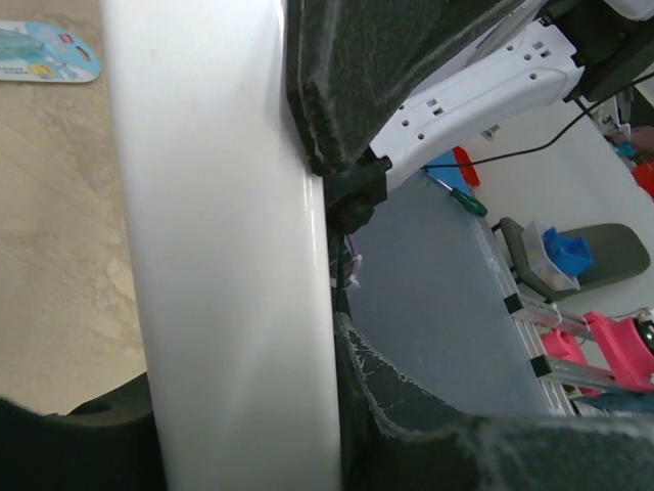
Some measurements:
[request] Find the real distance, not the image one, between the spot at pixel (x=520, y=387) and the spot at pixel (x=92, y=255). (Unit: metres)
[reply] Just about 0.601 m.
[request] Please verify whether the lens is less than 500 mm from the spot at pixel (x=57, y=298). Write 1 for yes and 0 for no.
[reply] 1
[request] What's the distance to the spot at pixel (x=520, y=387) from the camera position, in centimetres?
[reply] The spot at pixel (x=520, y=387) sits about 65.4 cm away.
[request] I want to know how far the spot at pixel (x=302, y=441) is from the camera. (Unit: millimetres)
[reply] 66 mm.
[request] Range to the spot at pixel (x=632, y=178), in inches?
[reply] Close to 94.6 in.
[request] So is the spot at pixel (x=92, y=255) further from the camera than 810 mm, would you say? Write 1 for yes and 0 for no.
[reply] 0
